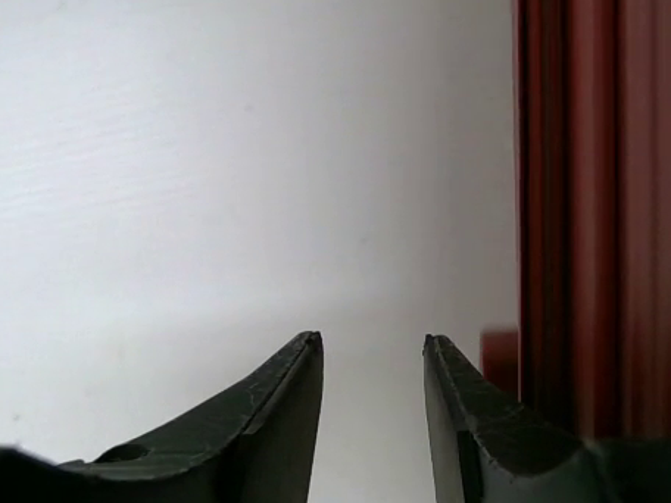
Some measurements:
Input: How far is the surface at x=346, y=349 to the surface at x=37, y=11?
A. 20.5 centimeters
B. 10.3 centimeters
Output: A. 20.5 centimeters
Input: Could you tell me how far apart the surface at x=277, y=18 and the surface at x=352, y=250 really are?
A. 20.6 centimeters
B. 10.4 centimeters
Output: B. 10.4 centimeters
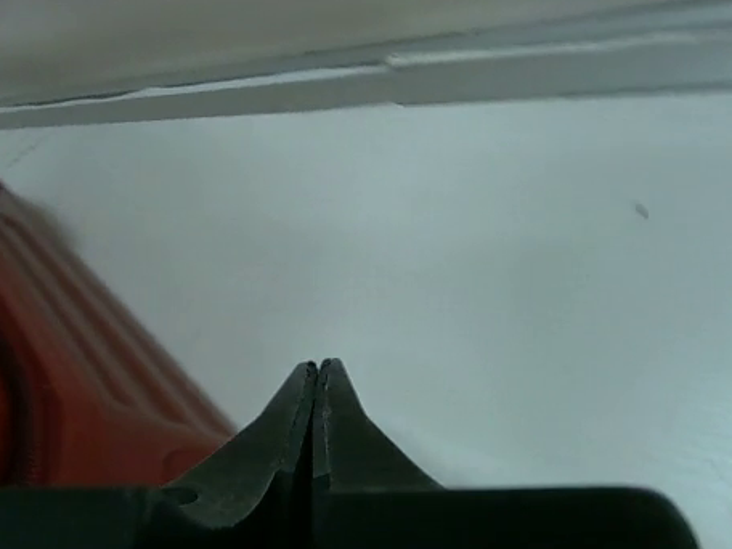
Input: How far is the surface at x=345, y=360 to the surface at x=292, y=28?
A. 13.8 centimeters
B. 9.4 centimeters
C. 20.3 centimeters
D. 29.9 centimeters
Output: C. 20.3 centimeters
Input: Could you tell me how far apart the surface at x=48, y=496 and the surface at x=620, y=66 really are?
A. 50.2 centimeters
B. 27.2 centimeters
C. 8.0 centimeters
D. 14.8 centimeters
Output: B. 27.2 centimeters
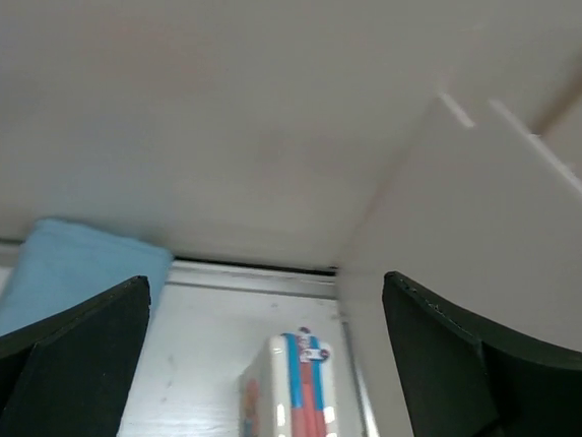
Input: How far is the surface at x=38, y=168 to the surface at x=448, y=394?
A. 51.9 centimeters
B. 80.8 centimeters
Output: A. 51.9 centimeters
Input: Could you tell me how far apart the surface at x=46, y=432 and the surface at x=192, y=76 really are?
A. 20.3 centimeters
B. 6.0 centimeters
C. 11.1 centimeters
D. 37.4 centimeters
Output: D. 37.4 centimeters
